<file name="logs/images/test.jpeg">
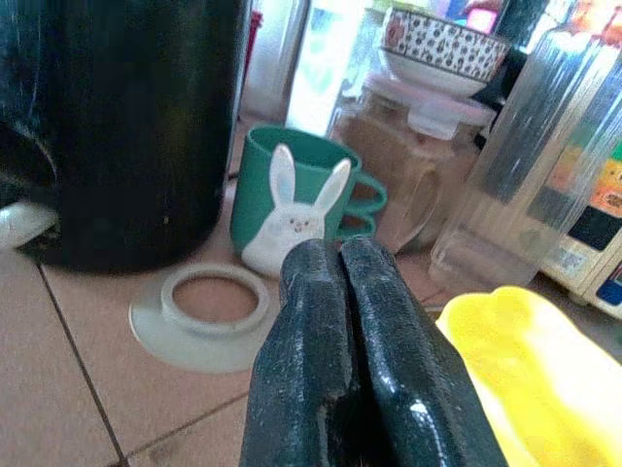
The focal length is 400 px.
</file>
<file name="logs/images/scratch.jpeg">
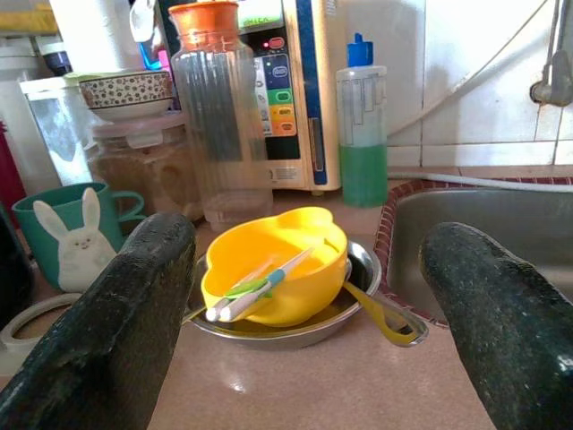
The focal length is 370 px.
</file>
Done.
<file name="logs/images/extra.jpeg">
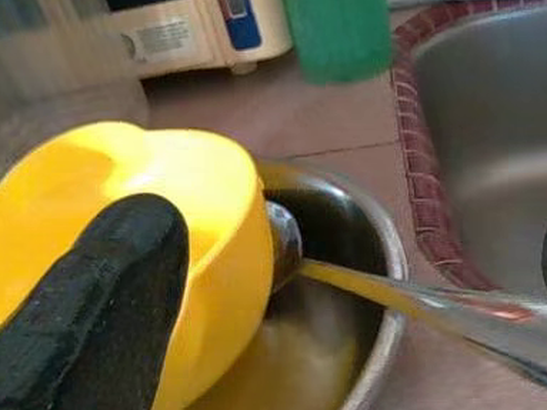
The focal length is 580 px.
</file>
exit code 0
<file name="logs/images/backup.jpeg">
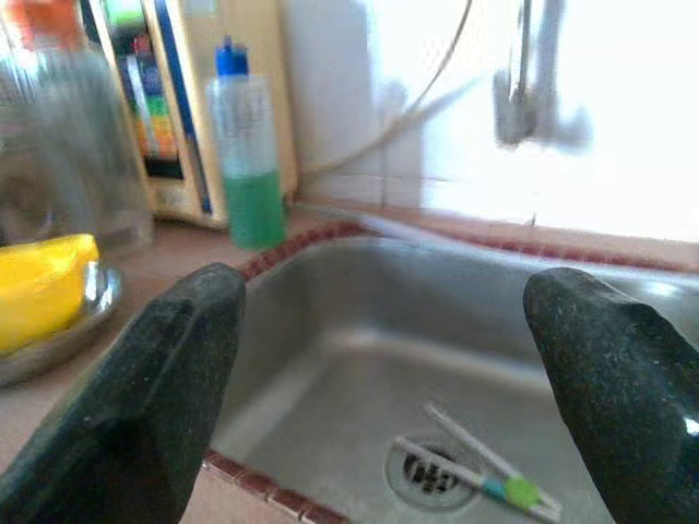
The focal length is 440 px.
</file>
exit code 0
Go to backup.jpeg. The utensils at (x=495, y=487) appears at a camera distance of 15 inches.
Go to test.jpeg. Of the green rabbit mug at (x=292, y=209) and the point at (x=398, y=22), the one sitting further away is the point at (x=398, y=22).
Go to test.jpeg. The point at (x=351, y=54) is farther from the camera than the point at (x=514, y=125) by 3 inches.
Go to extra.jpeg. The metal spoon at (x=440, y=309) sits 6 inches from the camera.
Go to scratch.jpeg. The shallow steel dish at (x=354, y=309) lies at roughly 9 inches from the camera.
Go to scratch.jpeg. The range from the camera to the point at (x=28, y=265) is 14 inches.
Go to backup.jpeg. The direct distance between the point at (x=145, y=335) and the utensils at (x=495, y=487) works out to 16 inches.
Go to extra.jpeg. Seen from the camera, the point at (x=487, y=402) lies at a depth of 6 inches.
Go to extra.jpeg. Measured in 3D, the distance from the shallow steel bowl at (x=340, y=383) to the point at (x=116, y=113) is 8 inches.
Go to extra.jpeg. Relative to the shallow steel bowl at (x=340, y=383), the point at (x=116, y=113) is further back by 6 inches.
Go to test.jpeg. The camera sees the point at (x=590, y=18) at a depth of 10 inches.
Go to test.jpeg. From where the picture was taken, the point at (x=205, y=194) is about 10 inches away.
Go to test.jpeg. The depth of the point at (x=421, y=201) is 13 inches.
